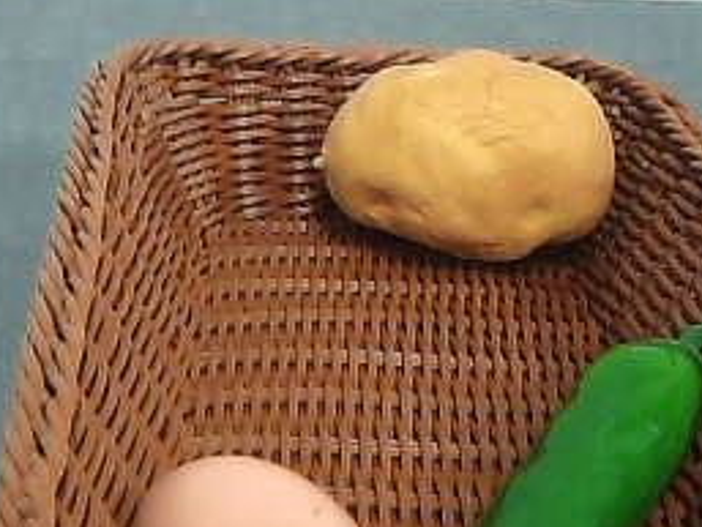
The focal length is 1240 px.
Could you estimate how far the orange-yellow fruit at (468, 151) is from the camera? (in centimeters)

about 38.3 centimeters

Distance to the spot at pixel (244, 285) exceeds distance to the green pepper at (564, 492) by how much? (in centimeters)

about 12.5 centimeters

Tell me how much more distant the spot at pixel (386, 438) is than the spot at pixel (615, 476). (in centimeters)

about 5.2 centimeters

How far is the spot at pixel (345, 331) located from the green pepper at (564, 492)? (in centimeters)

about 12.1 centimeters

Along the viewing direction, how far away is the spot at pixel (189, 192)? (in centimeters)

about 42.7 centimeters

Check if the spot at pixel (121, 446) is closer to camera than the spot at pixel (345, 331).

yes

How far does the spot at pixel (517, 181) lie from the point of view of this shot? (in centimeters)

about 38.9 centimeters

